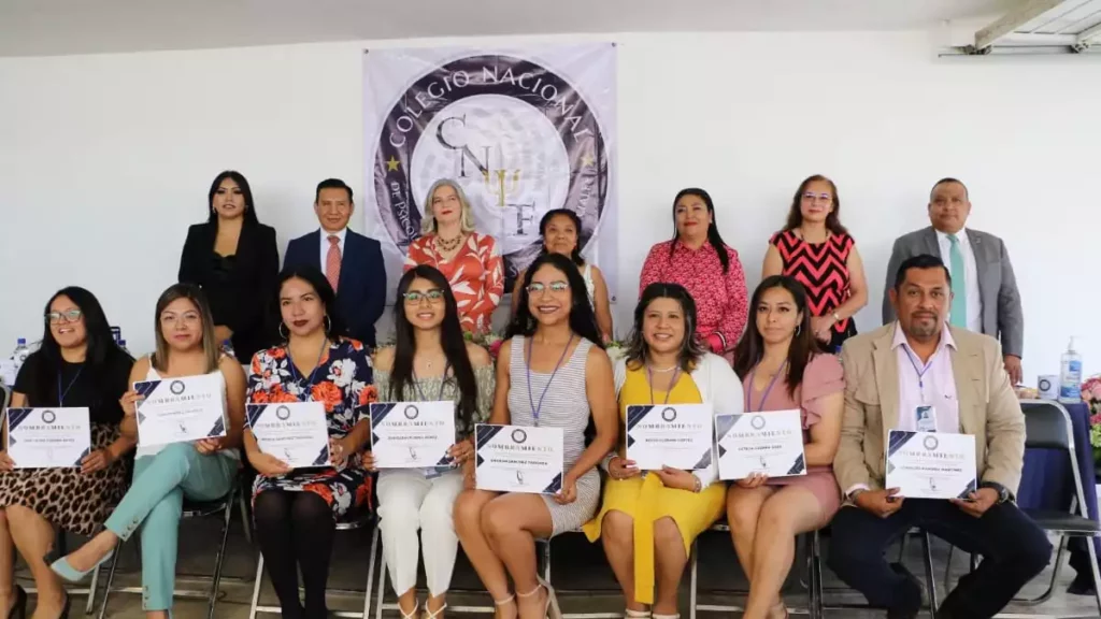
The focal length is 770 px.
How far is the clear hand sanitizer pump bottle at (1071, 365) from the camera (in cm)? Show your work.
Edge pixels: (1073, 336), (1069, 403)
Actual size ≈ 31.7 cm
Size in pixels = √((1073 - 1069)² + (403 - 336)²) = 67 px
Depth = focal length × actual size / size in pixels = 770 × 31.7 / 67 = 364.3 cm
